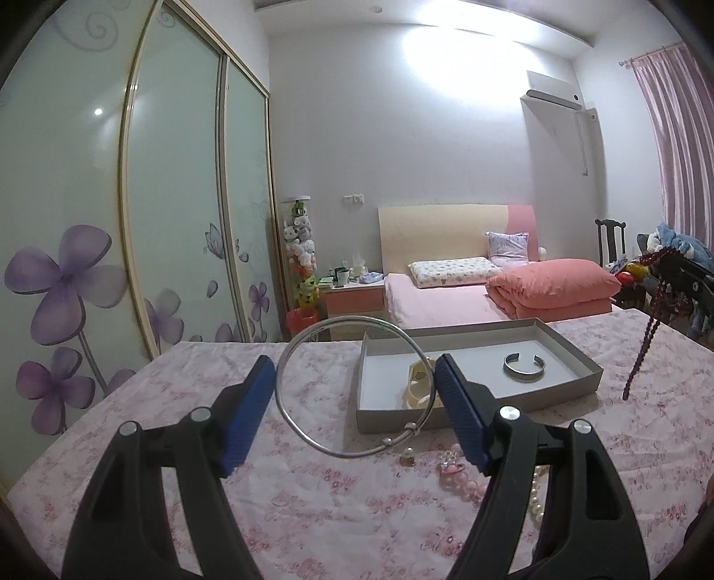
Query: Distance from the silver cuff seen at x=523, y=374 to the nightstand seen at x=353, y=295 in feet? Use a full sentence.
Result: Measured point to point, the nightstand seen at x=353, y=295 and the silver cuff seen at x=523, y=374 are 5.7ft apart.
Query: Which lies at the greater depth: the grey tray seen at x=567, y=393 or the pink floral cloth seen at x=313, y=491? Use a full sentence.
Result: Comparing the grey tray seen at x=567, y=393 with the pink floral cloth seen at x=313, y=491, the object at greater depth is the grey tray.
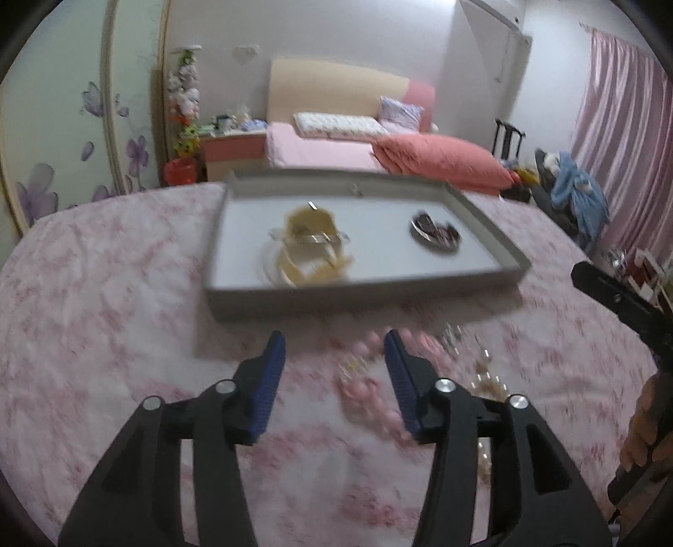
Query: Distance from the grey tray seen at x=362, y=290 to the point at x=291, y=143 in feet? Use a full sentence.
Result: Measured point to point, the point at x=291, y=143 and the grey tray seen at x=362, y=290 are 4.9ft apart.
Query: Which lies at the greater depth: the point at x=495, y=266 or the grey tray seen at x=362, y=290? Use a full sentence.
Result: Comparing the point at x=495, y=266 with the grey tray seen at x=362, y=290, the object at greater depth is the point at x=495, y=266.
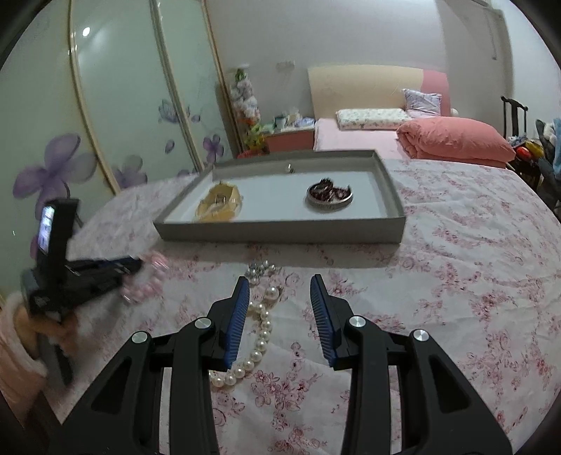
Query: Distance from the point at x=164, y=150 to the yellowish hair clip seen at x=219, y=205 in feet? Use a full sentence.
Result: Measured point to point, the yellowish hair clip seen at x=219, y=205 and the point at x=164, y=150 are 4.2ft apart.
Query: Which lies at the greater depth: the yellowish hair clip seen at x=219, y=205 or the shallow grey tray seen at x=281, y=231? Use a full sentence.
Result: Comparing the yellowish hair clip seen at x=219, y=205 with the shallow grey tray seen at x=281, y=231, the object at greater depth is the yellowish hair clip.
